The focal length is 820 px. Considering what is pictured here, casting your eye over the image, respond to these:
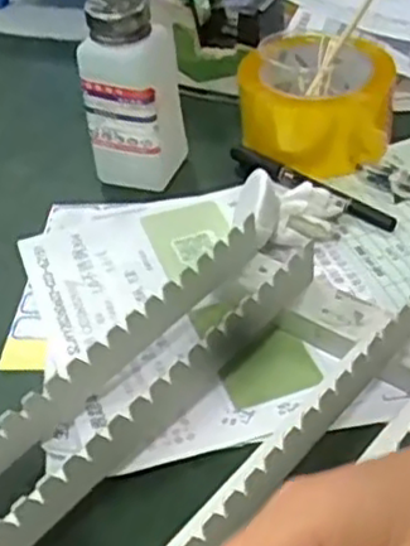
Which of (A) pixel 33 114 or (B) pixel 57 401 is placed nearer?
(B) pixel 57 401

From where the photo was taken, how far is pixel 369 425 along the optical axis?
0.415 metres

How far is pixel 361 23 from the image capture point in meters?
0.701

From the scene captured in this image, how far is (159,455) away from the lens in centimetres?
40.5

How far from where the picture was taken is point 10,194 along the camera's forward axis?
60.1cm

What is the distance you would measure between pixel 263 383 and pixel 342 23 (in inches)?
14.71

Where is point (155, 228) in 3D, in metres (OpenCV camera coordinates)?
(-0.032, -0.029, 0.547)

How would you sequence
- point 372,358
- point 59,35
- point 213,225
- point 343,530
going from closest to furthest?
point 343,530 → point 372,358 → point 213,225 → point 59,35

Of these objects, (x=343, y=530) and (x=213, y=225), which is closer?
(x=343, y=530)

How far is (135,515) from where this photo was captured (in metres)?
0.390

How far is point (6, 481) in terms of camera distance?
1.314 feet

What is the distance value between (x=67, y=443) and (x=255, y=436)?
0.312ft

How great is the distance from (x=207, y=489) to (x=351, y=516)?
0.629 ft

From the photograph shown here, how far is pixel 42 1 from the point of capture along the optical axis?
2.663 feet

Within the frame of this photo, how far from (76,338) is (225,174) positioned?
0.180 metres

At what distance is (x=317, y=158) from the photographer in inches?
22.99

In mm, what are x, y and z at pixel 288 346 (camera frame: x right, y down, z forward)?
(47, 42, 464)

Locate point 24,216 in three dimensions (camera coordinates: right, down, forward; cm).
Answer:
(-12.4, -3.9, 58.2)

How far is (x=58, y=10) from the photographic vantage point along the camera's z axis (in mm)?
799

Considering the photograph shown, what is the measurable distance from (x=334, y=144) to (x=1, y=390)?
0.281m

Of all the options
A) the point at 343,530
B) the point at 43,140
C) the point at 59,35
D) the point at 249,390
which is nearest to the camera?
the point at 343,530
